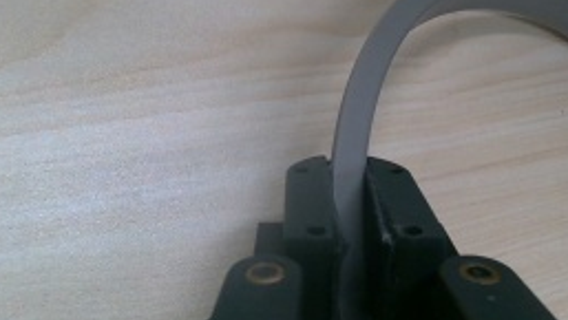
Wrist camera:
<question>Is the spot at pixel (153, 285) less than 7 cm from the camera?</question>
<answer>No</answer>
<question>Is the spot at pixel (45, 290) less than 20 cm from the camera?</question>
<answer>Yes</answer>
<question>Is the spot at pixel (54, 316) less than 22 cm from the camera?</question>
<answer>Yes</answer>
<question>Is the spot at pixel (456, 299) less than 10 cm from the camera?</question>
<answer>Yes</answer>
